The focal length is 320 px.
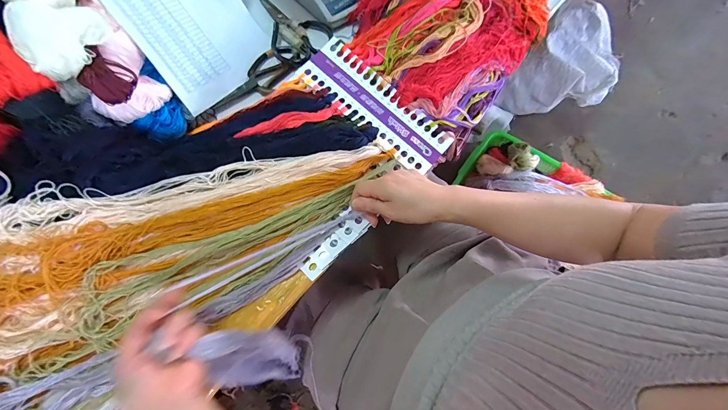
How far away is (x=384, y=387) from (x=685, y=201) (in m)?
1.291

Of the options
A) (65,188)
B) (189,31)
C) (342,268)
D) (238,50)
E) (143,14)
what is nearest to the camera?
(65,188)

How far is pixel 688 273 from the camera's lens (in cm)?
22.3

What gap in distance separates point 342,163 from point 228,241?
188 millimetres

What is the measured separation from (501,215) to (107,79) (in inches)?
20.31

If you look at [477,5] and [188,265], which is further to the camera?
[477,5]

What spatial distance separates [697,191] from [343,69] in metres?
1.321

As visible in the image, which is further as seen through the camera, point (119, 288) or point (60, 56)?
point (119, 288)

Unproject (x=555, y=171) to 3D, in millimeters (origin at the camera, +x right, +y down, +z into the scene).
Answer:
(611, -107, 1032)

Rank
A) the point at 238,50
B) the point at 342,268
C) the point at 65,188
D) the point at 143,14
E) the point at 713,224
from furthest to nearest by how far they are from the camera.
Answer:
the point at 342,268 > the point at 238,50 > the point at 143,14 > the point at 65,188 > the point at 713,224

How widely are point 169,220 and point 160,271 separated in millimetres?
68

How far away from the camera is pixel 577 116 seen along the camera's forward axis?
1190mm

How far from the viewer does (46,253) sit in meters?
0.389

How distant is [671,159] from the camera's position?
3.773 ft

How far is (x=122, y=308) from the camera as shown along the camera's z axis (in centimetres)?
42.6

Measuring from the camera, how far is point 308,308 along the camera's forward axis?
1.891 ft

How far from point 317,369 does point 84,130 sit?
1.625 ft

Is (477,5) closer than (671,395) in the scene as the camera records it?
No

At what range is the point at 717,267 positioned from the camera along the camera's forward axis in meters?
0.215

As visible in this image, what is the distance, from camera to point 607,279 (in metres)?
0.259

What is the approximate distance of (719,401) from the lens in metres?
0.157

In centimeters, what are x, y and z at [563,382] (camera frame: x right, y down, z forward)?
(13.4, 11.9, 21.6)

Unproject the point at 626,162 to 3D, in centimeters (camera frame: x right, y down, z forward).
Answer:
(93.8, -15.3, 115.6)
